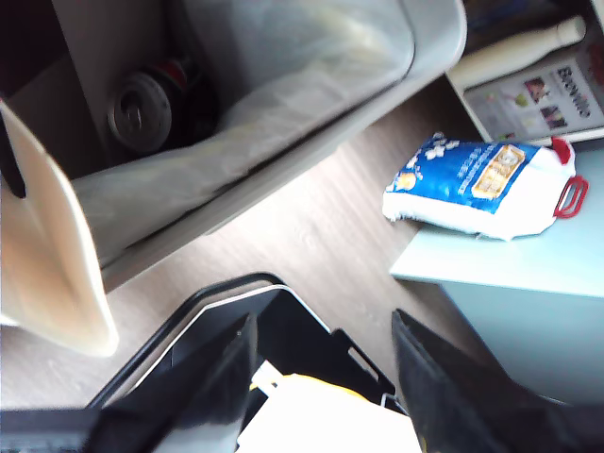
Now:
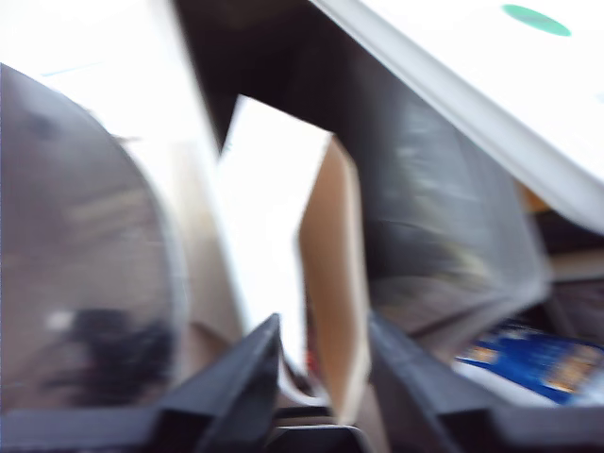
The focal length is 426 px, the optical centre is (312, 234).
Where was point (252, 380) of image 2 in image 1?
on the gripper
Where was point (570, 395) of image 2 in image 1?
[491, 200]
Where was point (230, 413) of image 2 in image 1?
on the gripper
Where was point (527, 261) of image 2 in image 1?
[432, 12]
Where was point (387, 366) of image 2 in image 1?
on the gripper
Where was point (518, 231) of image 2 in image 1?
out of view
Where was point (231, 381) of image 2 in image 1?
on the gripper
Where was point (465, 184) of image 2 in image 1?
out of view
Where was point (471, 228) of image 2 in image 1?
out of view
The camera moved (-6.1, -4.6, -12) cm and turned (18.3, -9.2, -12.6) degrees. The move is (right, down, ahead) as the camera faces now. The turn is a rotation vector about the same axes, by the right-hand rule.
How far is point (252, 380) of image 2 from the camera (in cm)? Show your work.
Match in image 1: it moves with the camera, so can't triangulate
Depth ≈ 9.7 cm
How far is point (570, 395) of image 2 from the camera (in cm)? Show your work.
Match in image 1: (491, 200)
Lens distortion: small
Corrected for the turn = (491, 200) rotated by (-18.3, 9.2, 12.6) degrees = (576, 395)
Parallax in x = 576 − 570 = 6 px, too small to triangulate
Depth ≈ 88.6 cm
